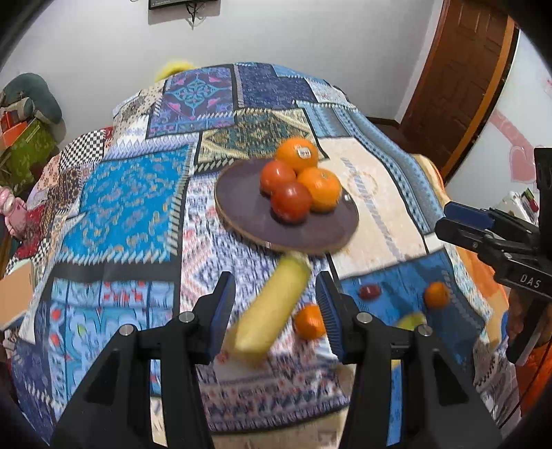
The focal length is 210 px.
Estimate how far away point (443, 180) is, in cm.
104.0
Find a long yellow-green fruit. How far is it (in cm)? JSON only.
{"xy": [261, 323], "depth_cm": 15.4}
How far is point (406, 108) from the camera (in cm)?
168.9
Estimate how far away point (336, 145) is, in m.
0.40
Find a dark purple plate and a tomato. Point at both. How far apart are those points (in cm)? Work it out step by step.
Dark purple plate: pixel (242, 206), depth: about 25.6 cm
Tomato: pixel (292, 198), depth: about 23.1 cm
Difference across the image: about 5.9 cm
Depth difference = 25.6 - 23.1 = 2.5 cm
Total distance = sqrt(difference across the image^2 + depth difference^2) = sqrt(5.9^2 + 2.5^2) = 6.4 cm
